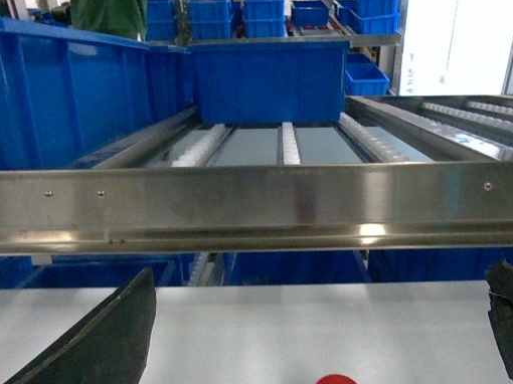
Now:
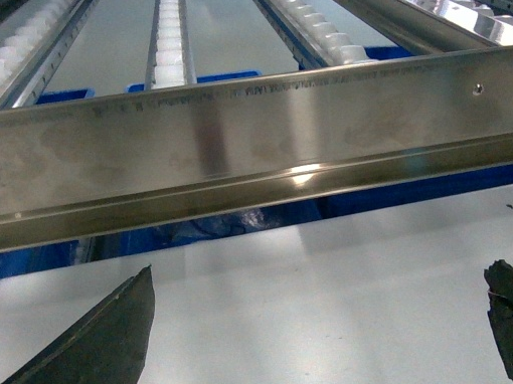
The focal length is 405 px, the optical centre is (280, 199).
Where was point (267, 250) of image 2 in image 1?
[340, 295]
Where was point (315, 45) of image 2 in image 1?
[386, 163]
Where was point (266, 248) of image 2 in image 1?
[339, 293]
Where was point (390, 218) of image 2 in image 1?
[437, 287]
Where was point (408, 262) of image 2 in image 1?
[448, 316]
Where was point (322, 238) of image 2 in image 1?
[382, 293]
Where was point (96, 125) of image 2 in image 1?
[257, 181]
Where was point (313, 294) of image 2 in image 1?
[372, 325]
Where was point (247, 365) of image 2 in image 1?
[320, 360]
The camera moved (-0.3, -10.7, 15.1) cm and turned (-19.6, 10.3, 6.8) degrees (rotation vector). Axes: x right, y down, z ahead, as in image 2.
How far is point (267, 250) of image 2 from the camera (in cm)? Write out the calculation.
Match in image 1: (340, 295)
Lens distortion: small
Without the rotation = (340, 295) rotated by (19.6, -10.3, -6.8) degrees = (268, 151)
Parallax in y = 151 - 250 = -99 px
Pixels from centre = 151 - 199 = -48 px
Depth = (focal length × move down - pixels from centre × move ahead) / parallax = (405 × (-10.7) - (-48) × 15.1) / (-99) = (-4333.5 - (-724.8)) / (-99) = -3608.7 / (-99) = 36.5 cm
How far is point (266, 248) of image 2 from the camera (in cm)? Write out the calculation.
Match in image 1: (339, 293)
Lens distortion: small
Without the rotation = (339, 293) rotated by (19.6, -10.3, -6.8) degrees = (267, 149)
Parallax in y = 149 - 248 = -99 px
Pixels from centre = 149 - 199 = -50 px
Depth = (focal length × move down - pixels from centre × move ahead) / parallax = (405 × (-10.7) - (-50) × 15.1) / (-99) = (-4333.5 - (-755)) / (-99) = -3578.5 / (-99) = 36.1 cm
